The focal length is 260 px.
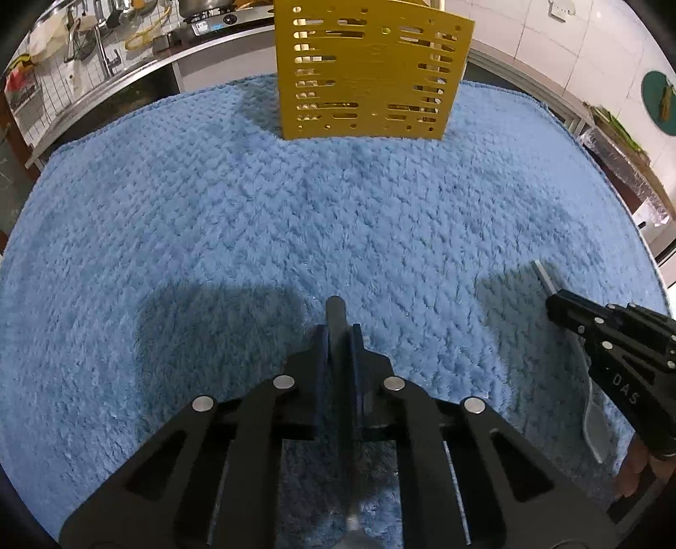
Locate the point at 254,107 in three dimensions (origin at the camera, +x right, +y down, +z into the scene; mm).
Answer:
(-90, -177, 235)

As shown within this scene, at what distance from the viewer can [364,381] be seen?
81mm

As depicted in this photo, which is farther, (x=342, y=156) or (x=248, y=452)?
(x=342, y=156)

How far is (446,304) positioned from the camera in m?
0.14

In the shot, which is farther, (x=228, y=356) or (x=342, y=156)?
(x=342, y=156)

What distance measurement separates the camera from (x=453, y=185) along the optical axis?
0.19 meters

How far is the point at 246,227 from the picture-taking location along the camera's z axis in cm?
15.5

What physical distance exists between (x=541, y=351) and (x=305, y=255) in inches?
6.34

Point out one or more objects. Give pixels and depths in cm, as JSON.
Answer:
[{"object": "dark spoon", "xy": [336, 320], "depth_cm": 12.4}]

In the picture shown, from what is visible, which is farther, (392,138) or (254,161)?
(392,138)

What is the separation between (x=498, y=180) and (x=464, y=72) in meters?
0.97

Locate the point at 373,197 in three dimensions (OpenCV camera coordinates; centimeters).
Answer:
(2.4, -5.0, 17.3)

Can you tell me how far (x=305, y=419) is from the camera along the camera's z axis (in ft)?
0.21

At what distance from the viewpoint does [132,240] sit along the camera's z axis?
0.483ft

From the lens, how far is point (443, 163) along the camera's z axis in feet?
0.65

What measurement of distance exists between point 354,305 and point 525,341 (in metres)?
0.11

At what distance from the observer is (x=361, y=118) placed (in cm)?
19.4

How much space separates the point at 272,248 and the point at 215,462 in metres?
0.12
